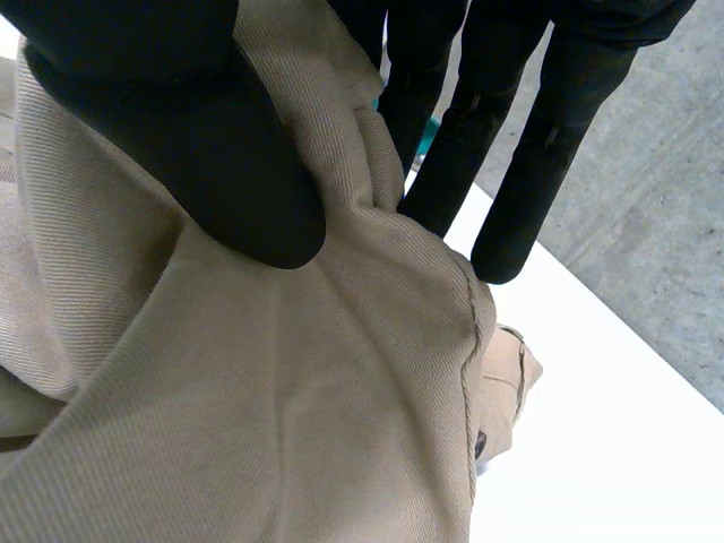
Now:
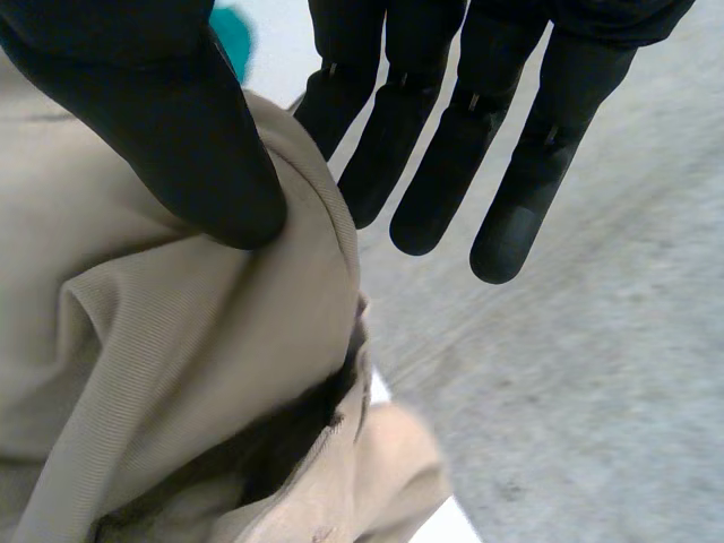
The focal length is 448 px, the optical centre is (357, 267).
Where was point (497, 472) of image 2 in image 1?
[716, 327]
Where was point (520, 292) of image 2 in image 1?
[715, 125]
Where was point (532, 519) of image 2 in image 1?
out of view
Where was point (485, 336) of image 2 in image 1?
[675, 187]
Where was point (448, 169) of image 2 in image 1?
moved
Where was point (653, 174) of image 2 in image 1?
out of view
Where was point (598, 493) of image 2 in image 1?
out of view
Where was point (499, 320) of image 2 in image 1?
[690, 165]
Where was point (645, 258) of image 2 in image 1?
out of view
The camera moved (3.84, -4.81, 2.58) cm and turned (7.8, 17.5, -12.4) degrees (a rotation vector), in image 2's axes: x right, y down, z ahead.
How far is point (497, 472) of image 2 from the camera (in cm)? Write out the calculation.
Same point in image 1: (716, 327)
Lens distortion: small
Without the rotation = (716, 327) rotated by (-7.8, -17.5, 12.4) degrees = (516, 429)
Disparity in y = 429 − 472 = -43 px
Pixels from centre = 429 − 267 = 162 px
Depth = (focal length × move down − pixels from centre × move ahead) ÷ disparity = (448 × (-4.81) − 162 × 2.58) ÷ (-43) = (-2154.88 − 417.96) ÷ (-43) = -2572.84 ÷ (-43) = 59.8 cm
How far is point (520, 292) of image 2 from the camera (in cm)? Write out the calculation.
Same point in image 1: (715, 125)
Lens distortion: small
Without the rotation = (715, 125) rotated by (-7.8, -17.5, 12.4) degrees = (537, 259)
Disparity in y = 259 − 292 = -33 px
Pixels from centre = 259 − 267 = -8 px
Depth = (focal length × move down − pixels from centre × move ahead) ÷ disparity = (448 × (-4.81) − (-8) × 2.58) ÷ (-33) = (-2154.88 − (-20.64)) ÷ (-33) = -2134.24 ÷ (-33) = 64.7 cm
